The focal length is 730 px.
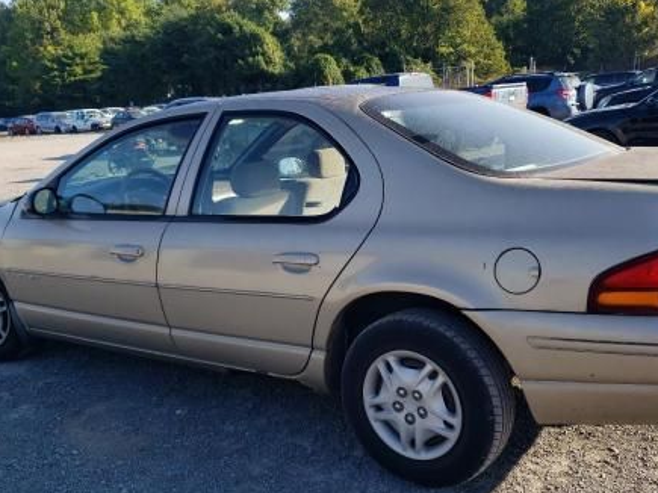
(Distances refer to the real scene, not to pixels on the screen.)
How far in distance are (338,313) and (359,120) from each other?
855 millimetres

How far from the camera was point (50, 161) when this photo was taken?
921 inches

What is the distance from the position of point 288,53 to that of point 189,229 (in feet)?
212

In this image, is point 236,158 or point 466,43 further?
point 466,43

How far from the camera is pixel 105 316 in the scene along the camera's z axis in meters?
4.02

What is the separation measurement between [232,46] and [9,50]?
111 feet

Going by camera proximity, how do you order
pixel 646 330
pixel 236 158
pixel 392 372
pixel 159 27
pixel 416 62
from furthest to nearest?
pixel 159 27 > pixel 416 62 > pixel 236 158 > pixel 392 372 > pixel 646 330

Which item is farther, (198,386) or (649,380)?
(198,386)

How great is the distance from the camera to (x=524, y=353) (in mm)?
2651

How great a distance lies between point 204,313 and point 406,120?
1331 millimetres

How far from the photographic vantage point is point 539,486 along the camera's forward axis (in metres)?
2.93

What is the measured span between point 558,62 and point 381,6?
72.2 feet

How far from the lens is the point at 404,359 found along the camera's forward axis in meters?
2.93

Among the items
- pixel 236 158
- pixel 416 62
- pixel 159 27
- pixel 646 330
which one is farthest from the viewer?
pixel 159 27

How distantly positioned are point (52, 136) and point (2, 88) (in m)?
41.9

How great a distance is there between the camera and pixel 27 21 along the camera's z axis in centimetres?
8183

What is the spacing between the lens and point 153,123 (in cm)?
399

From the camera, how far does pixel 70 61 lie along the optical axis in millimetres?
73421

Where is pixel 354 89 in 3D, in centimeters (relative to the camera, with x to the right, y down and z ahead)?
(13, -77, 365)

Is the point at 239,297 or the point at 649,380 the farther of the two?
the point at 239,297

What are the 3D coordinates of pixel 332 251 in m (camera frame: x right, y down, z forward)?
(0.01, 0.02, 3.07)

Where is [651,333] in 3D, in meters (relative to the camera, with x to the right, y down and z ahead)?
(1.11, 0.30, 2.44)

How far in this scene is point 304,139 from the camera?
3407 mm
